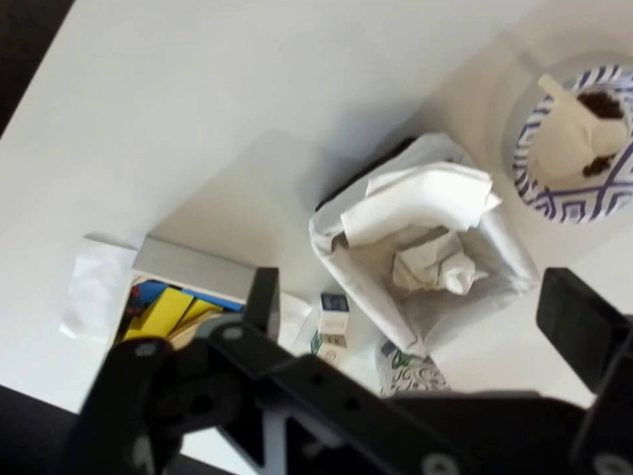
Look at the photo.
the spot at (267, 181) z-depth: 459 millimeters
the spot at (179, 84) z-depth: 412 millimeters
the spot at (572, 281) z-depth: 143 millimeters
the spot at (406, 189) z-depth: 372 millimeters
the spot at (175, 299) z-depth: 478 millimeters
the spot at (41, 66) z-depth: 399 millimeters
